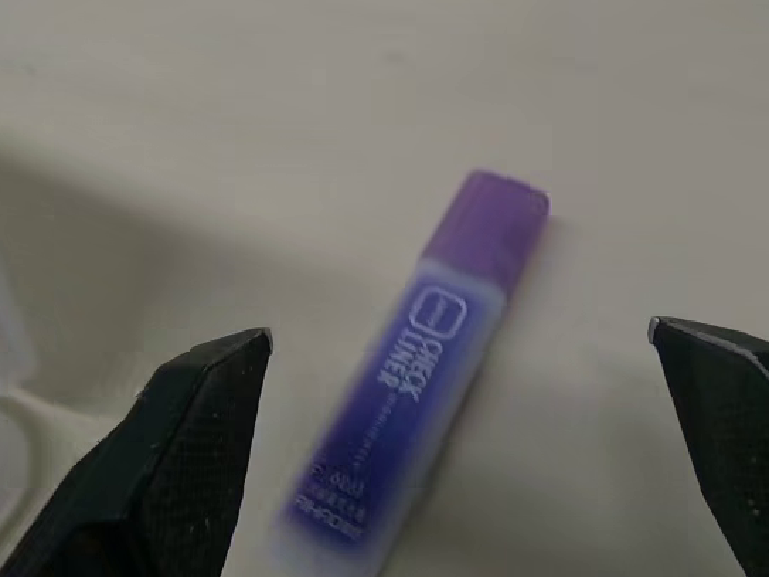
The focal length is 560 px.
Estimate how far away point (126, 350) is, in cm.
14.7
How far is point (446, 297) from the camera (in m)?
0.132
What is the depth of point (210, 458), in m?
0.073
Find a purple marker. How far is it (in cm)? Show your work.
Position in the image: (414, 377)
Opposite edges: (369, 359), (459, 408)
Span in the image = √((459 − 369)² + (408 − 359)²) = 102 px
Physical span ≈ 2.3 cm
Distance from the camera = focal length × physical span ÷ span in the image = 560 × 2.3 ÷ 102 = 12.6 cm
